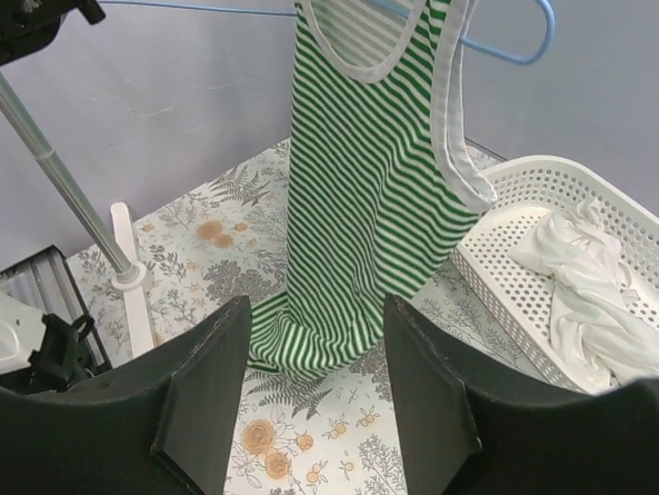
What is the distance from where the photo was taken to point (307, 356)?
0.510m

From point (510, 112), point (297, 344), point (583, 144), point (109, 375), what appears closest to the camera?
point (109, 375)

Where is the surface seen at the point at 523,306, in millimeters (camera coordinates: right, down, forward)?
(259, 78, 584)

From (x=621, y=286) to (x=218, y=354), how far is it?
2.083ft

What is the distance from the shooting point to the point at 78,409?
0.144ft

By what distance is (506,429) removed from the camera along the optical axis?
51 mm

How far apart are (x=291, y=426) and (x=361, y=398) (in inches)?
3.57

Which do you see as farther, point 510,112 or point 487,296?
point 510,112

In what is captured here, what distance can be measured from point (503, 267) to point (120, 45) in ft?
2.165

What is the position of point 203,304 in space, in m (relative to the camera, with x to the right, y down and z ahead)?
(-0.188, 0.085, 0.649)

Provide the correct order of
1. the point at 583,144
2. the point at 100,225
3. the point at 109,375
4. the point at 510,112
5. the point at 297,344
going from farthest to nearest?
the point at 510,112 → the point at 583,144 → the point at 100,225 → the point at 297,344 → the point at 109,375

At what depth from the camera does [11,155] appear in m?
0.642

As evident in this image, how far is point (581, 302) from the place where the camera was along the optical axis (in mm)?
536

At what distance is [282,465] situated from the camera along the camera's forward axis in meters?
0.494

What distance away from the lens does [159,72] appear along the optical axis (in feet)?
2.325

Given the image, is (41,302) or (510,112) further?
(510,112)

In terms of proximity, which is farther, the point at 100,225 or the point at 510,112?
the point at 510,112

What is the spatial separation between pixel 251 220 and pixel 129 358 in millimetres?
290

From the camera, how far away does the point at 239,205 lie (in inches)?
30.70

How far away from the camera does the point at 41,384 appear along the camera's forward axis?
465mm

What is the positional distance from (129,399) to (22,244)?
829 mm

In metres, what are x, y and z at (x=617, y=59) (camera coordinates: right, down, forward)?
(0.379, -0.247, 0.577)

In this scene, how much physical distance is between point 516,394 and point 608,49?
677mm
